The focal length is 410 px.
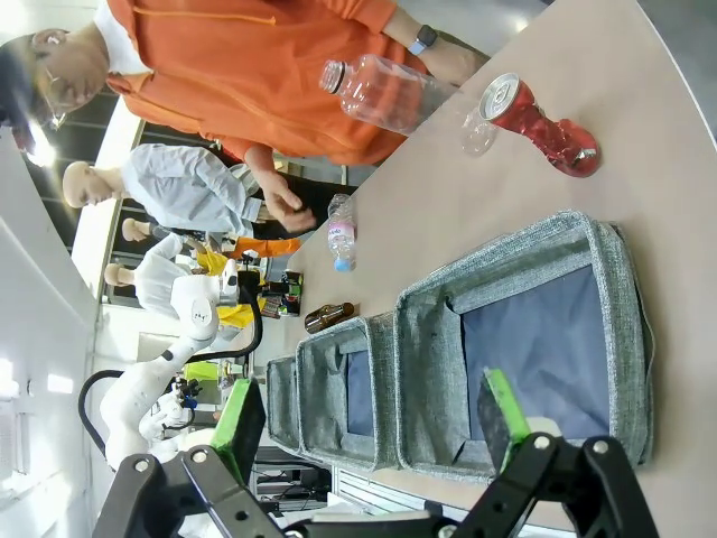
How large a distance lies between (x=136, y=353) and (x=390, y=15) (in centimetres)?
567.0

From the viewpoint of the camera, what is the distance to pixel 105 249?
182.28 inches

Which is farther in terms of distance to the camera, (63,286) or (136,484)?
(63,286)

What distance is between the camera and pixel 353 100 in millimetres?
434

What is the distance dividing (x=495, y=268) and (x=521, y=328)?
0.072m

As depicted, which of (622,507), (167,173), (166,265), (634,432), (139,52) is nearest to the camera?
(622,507)

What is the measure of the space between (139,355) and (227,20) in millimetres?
5552

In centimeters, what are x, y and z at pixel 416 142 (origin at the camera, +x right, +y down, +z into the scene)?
(9.7, -22.9, 66.8)

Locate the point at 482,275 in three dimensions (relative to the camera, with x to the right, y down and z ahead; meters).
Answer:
(0.134, -0.002, 0.432)

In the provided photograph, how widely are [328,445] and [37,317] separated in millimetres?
3407

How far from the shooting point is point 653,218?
11.23 inches

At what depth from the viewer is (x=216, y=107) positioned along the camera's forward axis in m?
0.688

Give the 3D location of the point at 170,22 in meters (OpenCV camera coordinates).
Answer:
(-0.316, -0.424, 0.533)

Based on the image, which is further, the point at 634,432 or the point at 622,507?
the point at 634,432

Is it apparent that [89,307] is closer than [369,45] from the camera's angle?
No

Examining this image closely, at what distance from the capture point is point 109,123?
143.23 inches

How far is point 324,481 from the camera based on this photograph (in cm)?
237.7

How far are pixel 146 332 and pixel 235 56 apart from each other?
18.140 feet

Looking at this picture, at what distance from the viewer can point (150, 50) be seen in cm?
57.0

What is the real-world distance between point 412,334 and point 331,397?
0.350 metres

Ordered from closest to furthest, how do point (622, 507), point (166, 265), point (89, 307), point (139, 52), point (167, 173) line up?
1. point (622, 507)
2. point (139, 52)
3. point (167, 173)
4. point (166, 265)
5. point (89, 307)

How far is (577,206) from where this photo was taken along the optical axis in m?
0.366

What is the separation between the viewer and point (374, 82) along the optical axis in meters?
0.416
